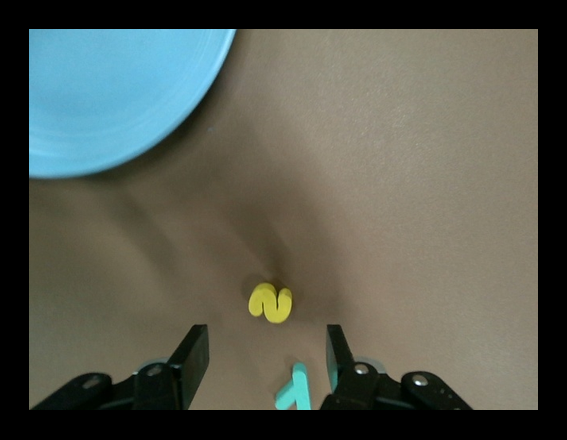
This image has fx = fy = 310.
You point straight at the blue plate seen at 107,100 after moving 3.2 inches to the left and 4.9 inches up.
